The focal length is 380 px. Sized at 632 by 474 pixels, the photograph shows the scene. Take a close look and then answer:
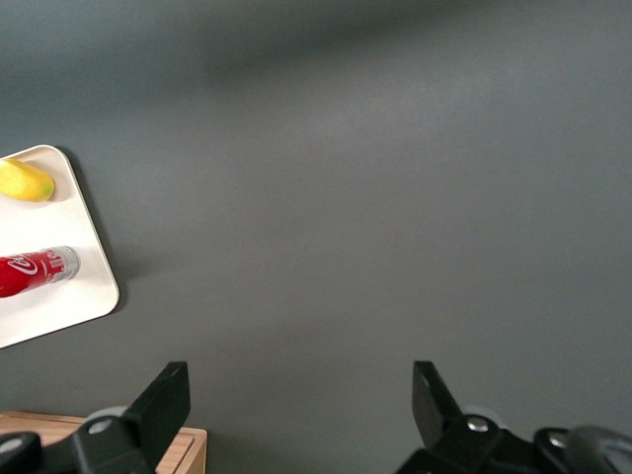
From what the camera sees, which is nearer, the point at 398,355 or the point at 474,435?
the point at 474,435

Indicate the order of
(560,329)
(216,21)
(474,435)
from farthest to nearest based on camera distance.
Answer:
(560,329) → (216,21) → (474,435)

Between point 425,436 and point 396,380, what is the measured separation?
0.50 m

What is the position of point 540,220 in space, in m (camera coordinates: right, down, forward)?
(0.322, -0.025, 0.554)

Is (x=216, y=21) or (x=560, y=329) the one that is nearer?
(x=216, y=21)

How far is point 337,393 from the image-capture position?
0.59m

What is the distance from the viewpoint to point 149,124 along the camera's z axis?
550 millimetres

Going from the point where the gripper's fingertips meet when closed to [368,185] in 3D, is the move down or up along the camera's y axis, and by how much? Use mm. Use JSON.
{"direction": "up", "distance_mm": 129}

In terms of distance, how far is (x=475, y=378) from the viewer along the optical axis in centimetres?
58.3

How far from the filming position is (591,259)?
0.56 m

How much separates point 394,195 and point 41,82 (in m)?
0.54

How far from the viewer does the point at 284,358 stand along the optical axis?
586 millimetres

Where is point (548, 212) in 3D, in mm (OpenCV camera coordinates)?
(333, -36, 552)

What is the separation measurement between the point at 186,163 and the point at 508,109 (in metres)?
0.47

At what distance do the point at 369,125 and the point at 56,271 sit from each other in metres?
0.49

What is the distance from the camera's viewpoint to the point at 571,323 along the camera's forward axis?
0.57m

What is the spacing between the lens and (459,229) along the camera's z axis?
558mm

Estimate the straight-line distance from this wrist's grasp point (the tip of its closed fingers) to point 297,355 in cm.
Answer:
44.9

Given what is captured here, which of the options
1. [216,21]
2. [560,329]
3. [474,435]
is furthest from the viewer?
[560,329]

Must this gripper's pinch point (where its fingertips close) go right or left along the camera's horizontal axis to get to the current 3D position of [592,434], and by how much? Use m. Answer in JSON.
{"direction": "right", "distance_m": 0.081}

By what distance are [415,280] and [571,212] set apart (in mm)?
247

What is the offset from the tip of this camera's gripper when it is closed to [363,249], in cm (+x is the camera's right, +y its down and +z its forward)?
(7.4, -3.6, 40.9)

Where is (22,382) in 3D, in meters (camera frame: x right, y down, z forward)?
(-0.474, 0.231, 0.599)

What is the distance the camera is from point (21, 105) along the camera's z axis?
0.55 meters

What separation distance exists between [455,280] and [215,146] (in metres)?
0.41

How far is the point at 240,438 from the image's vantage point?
602mm

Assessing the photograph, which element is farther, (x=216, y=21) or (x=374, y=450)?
(x=374, y=450)
